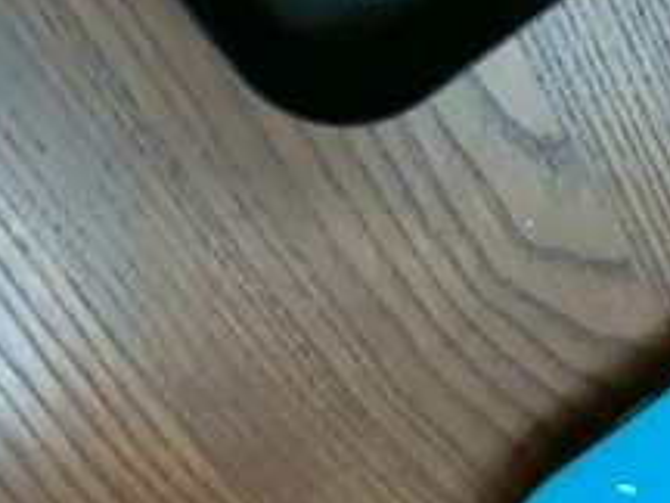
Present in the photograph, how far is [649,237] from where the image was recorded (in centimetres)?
25.2

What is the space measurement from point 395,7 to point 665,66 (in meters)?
0.067

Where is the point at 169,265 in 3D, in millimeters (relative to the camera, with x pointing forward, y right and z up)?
(246, -39, -3)

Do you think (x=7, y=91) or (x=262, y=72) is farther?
(x=7, y=91)

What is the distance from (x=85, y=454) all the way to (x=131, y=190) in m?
0.073

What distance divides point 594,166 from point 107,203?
0.383ft

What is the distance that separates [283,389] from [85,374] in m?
0.049

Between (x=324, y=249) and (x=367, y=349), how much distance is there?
0.098ft

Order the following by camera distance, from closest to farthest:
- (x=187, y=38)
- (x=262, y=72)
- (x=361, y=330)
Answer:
(x=262, y=72), (x=187, y=38), (x=361, y=330)

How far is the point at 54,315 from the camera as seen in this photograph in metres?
0.249

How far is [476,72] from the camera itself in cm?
23.4

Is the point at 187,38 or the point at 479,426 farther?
the point at 479,426

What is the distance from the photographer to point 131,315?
0.250 metres

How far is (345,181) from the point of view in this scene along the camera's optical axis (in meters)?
0.241

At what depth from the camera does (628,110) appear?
239 mm

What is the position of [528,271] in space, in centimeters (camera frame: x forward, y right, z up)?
(25.3, 5.0, -0.5)

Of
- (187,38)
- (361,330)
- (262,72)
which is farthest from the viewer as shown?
(361,330)

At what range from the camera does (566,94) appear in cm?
23.7

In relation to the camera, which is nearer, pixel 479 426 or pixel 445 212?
pixel 445 212

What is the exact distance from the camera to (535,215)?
9.76 inches

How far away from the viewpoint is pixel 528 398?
0.267 meters

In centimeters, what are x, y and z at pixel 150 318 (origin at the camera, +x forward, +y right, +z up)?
(25.1, -4.4, -1.6)

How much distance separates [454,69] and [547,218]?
0.069 metres
